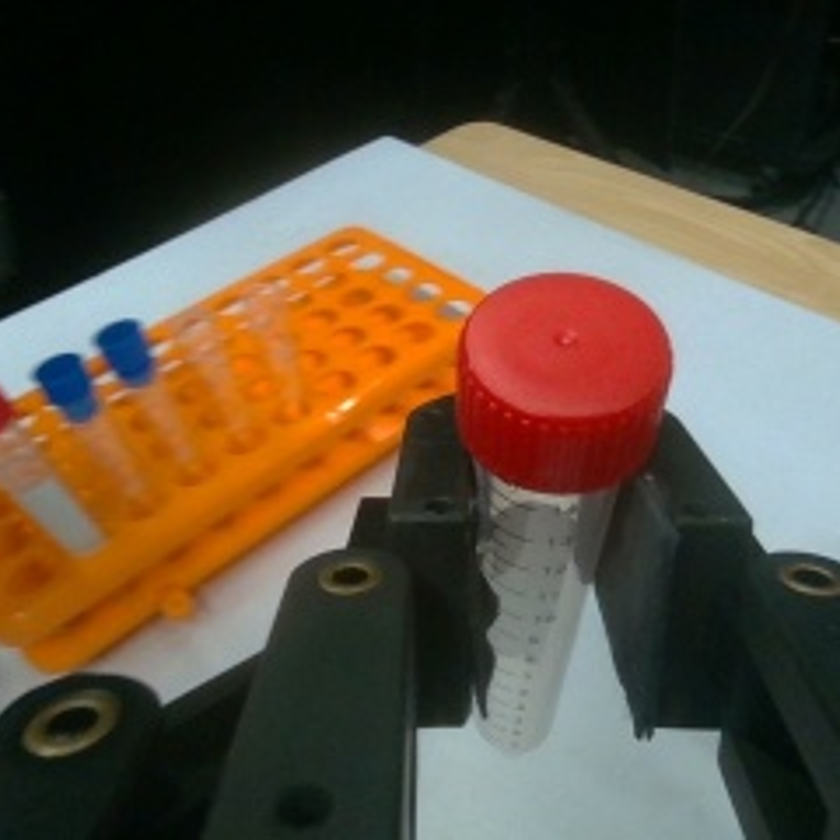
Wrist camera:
**Question:** Would it be incorrect to say the blue-capped test tube at [61, 376] sits farther from the lens than the red cap at [561, 355]?
**Answer:** No

**Question:** If someone who confuses left with right were asked to point at the object on the right here, which would they point at, the blue-capped test tube at [61, 376] or the red cap at [561, 355]?
**Answer:** The blue-capped test tube

**Question:** If an ultrasonic sensor beside the lens pinged both, which echo would return first: the red cap at [561, 355] or the blue-capped test tube at [61, 376]?
**Answer:** The red cap

**Question:** Scanning the picture left to right like English text, which would you reach first, the red cap at [561, 355] or the blue-capped test tube at [61, 376]?
**Answer:** The blue-capped test tube

